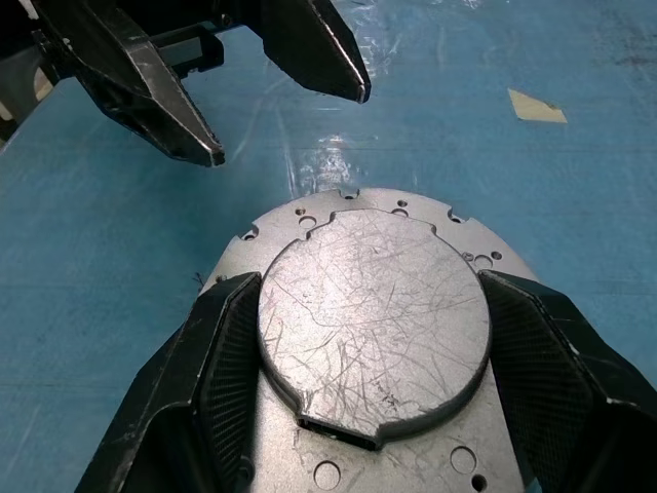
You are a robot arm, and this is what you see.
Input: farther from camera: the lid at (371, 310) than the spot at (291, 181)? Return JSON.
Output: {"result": false}
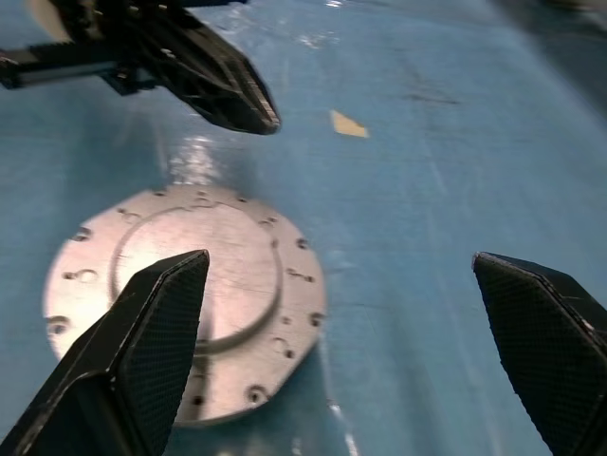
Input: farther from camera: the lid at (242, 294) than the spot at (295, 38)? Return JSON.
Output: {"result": false}
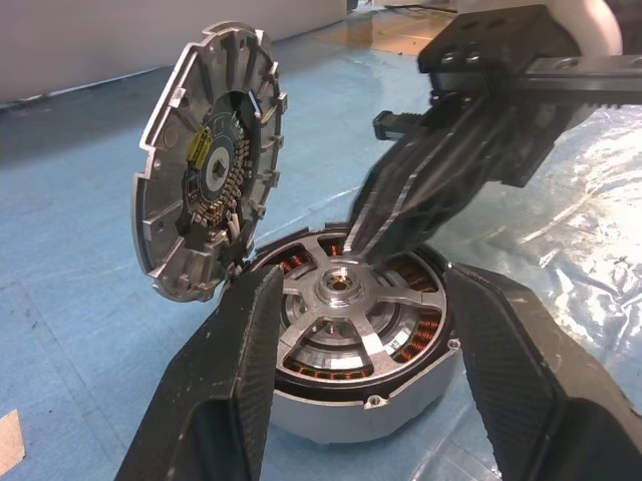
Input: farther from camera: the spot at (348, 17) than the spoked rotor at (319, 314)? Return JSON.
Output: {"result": true}
